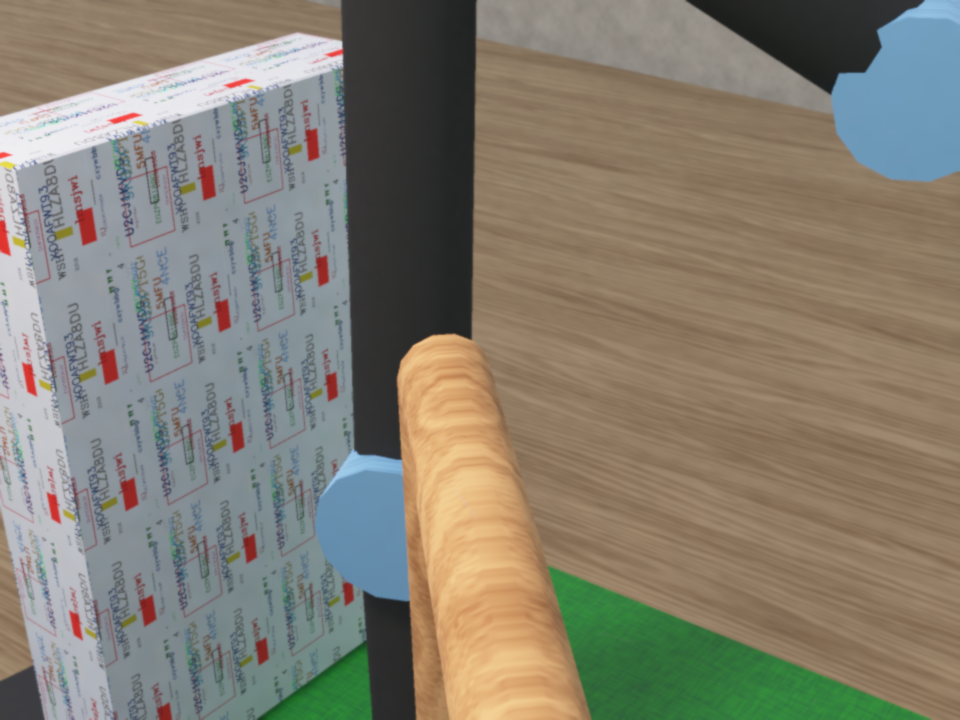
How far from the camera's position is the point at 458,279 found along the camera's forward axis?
0.48 meters

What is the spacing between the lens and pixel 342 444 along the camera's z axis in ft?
2.22

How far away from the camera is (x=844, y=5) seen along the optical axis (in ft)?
1.50

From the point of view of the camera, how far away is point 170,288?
0.57 m

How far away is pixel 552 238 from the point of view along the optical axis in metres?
2.90

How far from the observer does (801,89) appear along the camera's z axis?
11.962 ft

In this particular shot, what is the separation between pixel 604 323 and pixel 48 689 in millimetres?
1955

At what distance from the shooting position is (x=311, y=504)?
671mm

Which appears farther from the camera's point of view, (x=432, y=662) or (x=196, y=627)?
(x=196, y=627)

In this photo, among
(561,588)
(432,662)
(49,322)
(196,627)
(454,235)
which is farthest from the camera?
(561,588)

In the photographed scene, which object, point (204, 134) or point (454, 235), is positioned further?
point (204, 134)

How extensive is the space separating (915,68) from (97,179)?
292mm

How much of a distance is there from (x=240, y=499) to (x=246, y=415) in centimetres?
4.0

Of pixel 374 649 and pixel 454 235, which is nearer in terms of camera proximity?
pixel 454 235

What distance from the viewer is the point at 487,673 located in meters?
0.27

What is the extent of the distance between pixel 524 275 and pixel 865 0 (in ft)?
7.48

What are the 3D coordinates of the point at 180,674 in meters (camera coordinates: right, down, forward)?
(-0.134, 0.140, 0.632)

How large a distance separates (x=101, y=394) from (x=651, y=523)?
4.838 ft

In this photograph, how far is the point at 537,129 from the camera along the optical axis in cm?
355.5

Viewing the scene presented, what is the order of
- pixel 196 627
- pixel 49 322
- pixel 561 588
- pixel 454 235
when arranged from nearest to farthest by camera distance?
pixel 454 235 → pixel 49 322 → pixel 196 627 → pixel 561 588

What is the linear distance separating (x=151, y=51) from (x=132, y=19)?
1.490ft

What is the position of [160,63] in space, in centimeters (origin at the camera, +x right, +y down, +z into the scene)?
(-94.9, -88.1, 421.0)

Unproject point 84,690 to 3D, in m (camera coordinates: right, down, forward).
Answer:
(-0.172, 0.144, 0.616)
